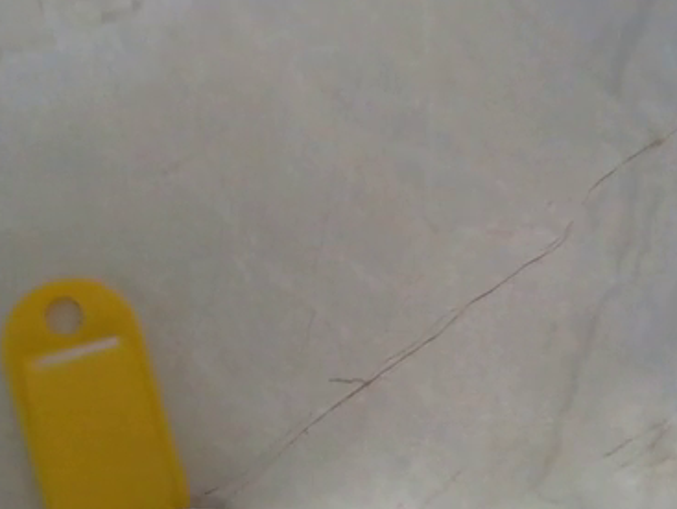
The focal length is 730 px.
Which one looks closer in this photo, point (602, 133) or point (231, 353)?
point (231, 353)

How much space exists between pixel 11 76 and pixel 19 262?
0.030 metres

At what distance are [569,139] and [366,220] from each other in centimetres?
5.6

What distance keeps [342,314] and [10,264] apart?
6.0 centimetres

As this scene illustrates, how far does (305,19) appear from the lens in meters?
0.142

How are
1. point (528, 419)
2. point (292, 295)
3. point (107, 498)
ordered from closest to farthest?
point (107, 498)
point (292, 295)
point (528, 419)

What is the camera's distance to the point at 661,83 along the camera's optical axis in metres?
0.183

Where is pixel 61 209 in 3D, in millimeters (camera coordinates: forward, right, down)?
(119, -46, -7)

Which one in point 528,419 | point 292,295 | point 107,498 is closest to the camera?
point 107,498

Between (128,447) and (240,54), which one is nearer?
(128,447)

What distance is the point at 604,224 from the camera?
170 millimetres

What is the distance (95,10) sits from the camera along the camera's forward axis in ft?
0.410

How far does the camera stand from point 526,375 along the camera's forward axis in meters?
0.156

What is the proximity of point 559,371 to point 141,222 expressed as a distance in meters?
0.096

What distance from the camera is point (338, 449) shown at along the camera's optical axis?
0.135 meters

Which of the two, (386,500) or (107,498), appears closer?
(107,498)

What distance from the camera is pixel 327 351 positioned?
13.7 centimetres

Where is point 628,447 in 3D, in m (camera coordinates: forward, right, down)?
(0.167, 0.067, 0.045)

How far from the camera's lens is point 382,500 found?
13.8cm

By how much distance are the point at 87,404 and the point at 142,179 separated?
39 mm

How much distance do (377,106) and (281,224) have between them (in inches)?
1.26

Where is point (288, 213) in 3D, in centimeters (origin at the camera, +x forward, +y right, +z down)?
(13.6, -0.9, -0.7)

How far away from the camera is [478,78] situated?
159mm
